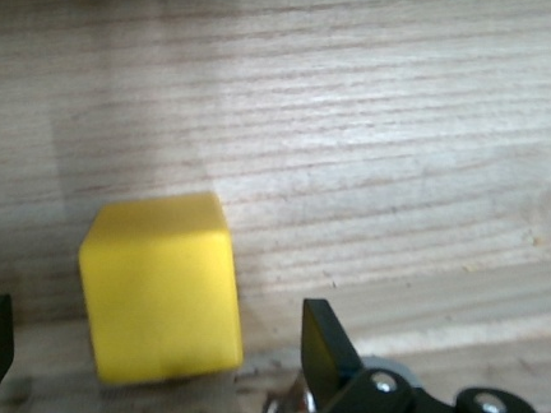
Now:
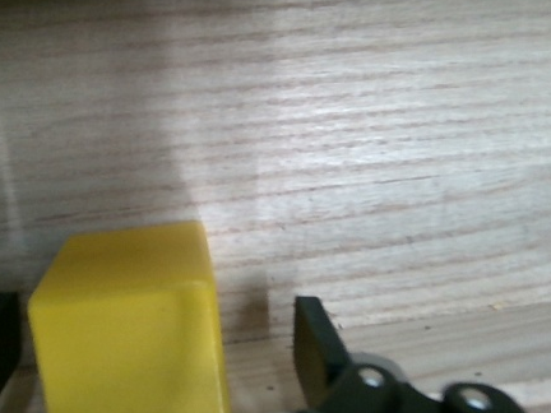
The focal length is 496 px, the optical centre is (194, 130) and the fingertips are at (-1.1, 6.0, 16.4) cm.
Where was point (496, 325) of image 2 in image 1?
[468, 283]
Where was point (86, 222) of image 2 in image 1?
[117, 193]
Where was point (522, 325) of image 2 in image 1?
[489, 282]
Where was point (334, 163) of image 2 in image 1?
[329, 143]
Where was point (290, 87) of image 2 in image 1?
[291, 78]
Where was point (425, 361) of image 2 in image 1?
[406, 309]
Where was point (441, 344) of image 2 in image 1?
[420, 298]
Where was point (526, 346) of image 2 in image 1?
[490, 297]
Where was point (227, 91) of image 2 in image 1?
[238, 81]
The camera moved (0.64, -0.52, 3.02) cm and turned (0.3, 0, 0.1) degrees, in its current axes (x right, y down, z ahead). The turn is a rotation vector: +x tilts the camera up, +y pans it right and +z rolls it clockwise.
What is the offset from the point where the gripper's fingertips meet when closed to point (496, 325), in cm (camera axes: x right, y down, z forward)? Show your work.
Match in image 1: (468, 283)
Lens distortion: small
With the camera's turn undone = (468, 283) rotated by (-0.3, 0, -0.1) degrees = (469, 285)
Disparity in y = 285 - 325 = -40 px
Pixels from centre = 285 - 130 = 155 px
Depth = (focal length * move down - pixels from centre * move ahead) / disparity = (496 * (-0.52) - 155 * 3.02) / (-40) = (-257.92 - 468.1) / (-40) = -726.02 / (-40) = 18.2 cm
Right of the camera ~ 11.3 cm
Down from the camera ~ 7.2 cm
From the fingertips = (right, down, depth) - fingertips = (11.3, 7.2, 18.2) - (-1.1, 6.0, 16.4) = (12.4, 1.2, 1.8) cm
If I closed now, would that point be between the fingertips? no
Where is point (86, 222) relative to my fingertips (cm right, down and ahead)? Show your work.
Match in image 1: (117, 193)
Lens distortion: small
With the camera's turn undone = (117, 193) rotated by (-0.3, 0, -0.1) degrees = (117, 196)
Disparity in x = 117 - 86 = 31 px
Pixels from centre = 117 - 194 = -77 px
Depth = (focal length * move right - pixels from centre * move ahead) / disparity = (496 * 0.64 - (-77) * 3.02) / 31 = (317.44 - (-232.54)) / 31 = 549.98 / 31 = 17.7 cm
Right of the camera = (x - centre x) * depth / focal length = (86 - 194) * 17.7 / 496 = -3.9 cm
Down from the camera = (y - centre y) * depth / focal length = (222 - 130) * 17.7 / 496 = 3.3 cm
From the fingertips = (right, down, depth) - fingertips = (-3.9, 3.3, 17.7) - (-1.1, 6.0, 16.4) = (-2.8, -2.7, 1.3) cm
If I closed now, would that point be between the fingertips? no
